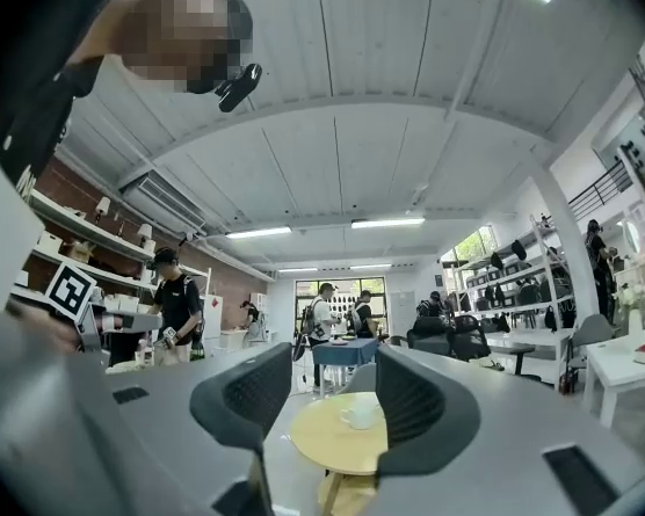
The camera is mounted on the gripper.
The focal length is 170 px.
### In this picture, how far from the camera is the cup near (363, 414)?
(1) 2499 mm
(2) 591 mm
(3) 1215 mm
2

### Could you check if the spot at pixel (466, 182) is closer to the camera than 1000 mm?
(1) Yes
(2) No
2

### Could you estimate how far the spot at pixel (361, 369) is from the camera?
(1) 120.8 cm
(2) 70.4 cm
1

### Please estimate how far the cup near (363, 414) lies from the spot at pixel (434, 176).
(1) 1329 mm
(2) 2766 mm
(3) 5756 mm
2

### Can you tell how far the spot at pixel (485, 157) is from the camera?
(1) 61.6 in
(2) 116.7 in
1

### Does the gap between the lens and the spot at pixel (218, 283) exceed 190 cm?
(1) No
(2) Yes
2

